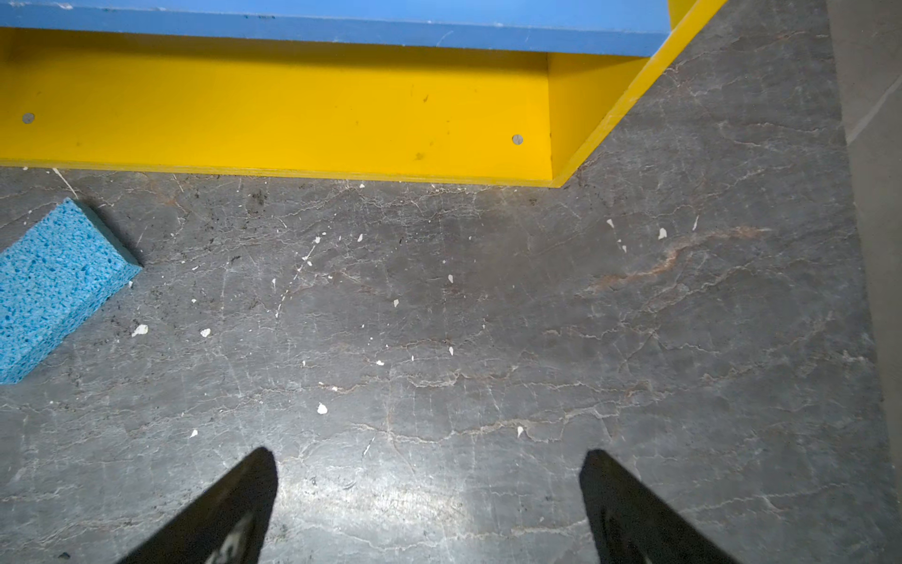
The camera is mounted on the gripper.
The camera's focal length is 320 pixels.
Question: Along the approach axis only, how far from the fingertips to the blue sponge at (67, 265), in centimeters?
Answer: Approx. 16.0 cm.

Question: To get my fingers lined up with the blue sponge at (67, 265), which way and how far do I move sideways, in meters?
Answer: 0.287 m to the left, more or less.

